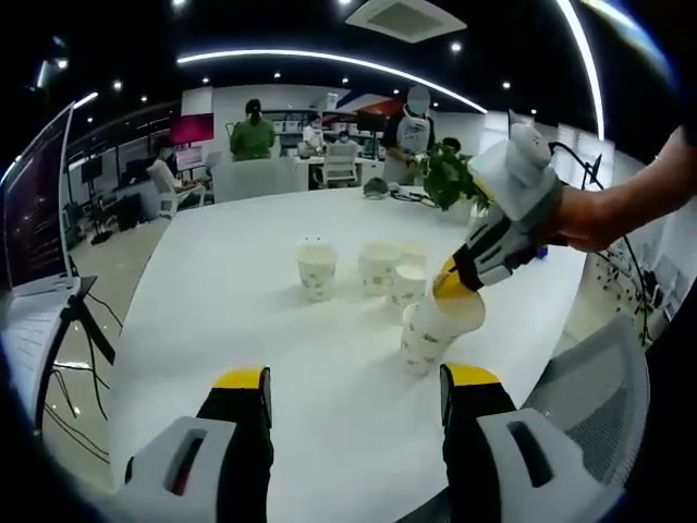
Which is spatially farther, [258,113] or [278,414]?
[258,113]

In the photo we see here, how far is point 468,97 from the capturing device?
356.8 centimetres

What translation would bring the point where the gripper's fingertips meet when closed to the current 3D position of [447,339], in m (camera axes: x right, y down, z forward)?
(0.109, 0.038, 0.115)

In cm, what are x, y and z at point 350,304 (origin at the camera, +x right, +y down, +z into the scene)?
(-0.8, 7.6, 41.2)

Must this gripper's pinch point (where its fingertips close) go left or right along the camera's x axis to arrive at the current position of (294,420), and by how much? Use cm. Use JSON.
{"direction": "left", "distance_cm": 6.8}

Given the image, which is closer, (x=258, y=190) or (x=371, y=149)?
(x=258, y=190)

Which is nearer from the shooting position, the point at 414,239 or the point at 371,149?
the point at 414,239

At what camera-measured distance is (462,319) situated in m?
0.221

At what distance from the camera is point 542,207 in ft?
0.480

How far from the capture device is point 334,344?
328 mm

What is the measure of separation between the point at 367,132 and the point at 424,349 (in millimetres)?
4636

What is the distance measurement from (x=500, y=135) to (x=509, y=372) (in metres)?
5.513

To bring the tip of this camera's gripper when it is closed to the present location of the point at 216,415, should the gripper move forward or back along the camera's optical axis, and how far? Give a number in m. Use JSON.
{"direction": "back", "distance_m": 0.067}

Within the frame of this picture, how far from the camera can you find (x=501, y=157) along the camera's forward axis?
0.150 m

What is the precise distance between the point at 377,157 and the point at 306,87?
222.0 cm

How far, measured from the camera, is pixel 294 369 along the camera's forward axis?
28.3 centimetres

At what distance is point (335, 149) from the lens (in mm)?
2589

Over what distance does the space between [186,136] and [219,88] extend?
6.823 ft

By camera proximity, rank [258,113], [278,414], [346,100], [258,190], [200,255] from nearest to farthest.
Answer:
[278,414], [200,255], [258,190], [258,113], [346,100]

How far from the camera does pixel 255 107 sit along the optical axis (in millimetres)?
1649

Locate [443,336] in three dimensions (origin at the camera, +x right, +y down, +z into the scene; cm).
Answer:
(10.0, 8.3, 23.6)

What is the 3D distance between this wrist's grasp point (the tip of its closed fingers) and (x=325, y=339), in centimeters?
22.8

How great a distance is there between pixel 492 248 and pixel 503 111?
18.354 ft

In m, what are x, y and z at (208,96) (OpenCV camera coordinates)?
(-2.430, -2.761, 2.485)

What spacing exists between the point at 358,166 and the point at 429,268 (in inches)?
105.94

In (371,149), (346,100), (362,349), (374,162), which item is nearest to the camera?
(362,349)

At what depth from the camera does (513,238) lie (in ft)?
0.603
